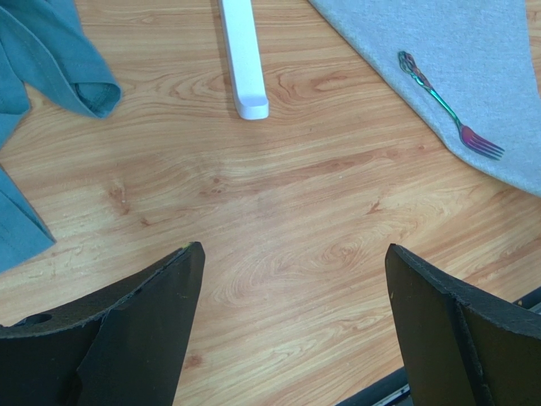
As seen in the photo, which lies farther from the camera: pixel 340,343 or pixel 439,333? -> Pixel 340,343
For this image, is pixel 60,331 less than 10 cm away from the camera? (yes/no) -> Yes
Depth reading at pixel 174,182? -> 35.9 cm
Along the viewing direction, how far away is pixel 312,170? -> 41.2 cm
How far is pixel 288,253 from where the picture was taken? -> 39.8 cm
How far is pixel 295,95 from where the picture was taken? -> 40.8 cm
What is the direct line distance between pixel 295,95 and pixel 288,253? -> 17.6 cm
